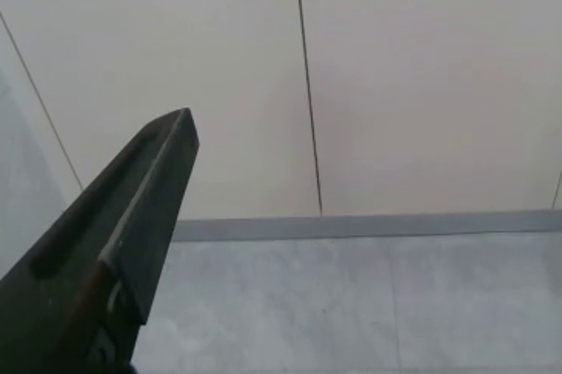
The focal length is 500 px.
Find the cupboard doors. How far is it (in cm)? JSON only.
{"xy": [165, 31], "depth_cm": 67.1}
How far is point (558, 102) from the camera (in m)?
0.76
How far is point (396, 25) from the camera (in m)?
0.67
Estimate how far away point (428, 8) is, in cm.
66.1
